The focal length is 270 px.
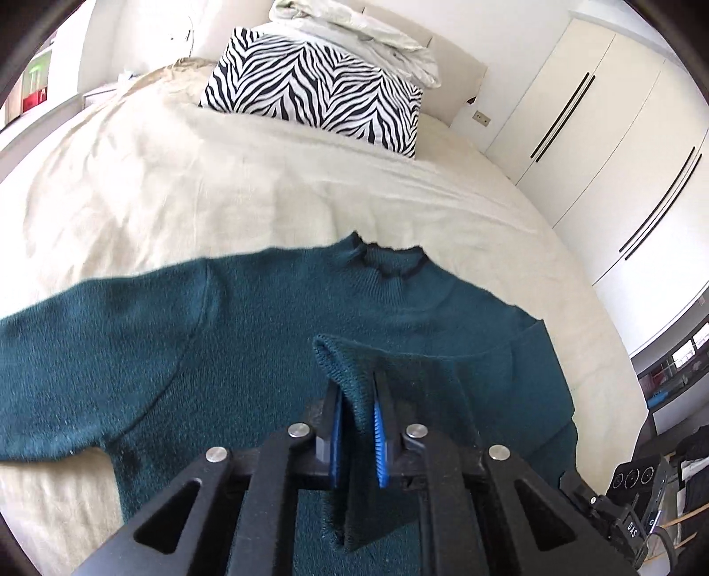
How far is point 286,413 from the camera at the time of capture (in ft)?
0.560

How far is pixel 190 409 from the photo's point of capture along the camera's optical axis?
0.472 ft

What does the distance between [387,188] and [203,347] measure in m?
0.390

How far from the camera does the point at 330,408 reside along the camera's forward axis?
92mm

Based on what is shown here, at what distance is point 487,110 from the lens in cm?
162.0

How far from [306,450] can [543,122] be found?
246.6cm

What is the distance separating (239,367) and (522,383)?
0.290 metres

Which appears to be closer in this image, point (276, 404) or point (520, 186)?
point (276, 404)

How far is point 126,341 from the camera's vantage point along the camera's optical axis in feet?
0.468

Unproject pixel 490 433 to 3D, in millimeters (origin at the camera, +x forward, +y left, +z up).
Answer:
(210, -126, -118)

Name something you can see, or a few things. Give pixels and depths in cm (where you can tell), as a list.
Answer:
- cream bed cover [177,186]: 25.6 cm
- dark teal knit sweater [274,319]: 20.9 cm
- zebra-print pillow [319,88]: 50.4 cm
- crumpled white sheet [354,26]

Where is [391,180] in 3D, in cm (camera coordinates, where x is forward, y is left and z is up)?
(46.8, -6.8, 23.5)

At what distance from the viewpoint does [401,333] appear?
25.1cm

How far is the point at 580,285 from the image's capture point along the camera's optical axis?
2.108ft

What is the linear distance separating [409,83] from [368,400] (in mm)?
893

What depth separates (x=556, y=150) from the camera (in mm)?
1333

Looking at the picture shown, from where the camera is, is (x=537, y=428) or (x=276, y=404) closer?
(x=276, y=404)

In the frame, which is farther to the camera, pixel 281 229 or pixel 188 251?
pixel 281 229
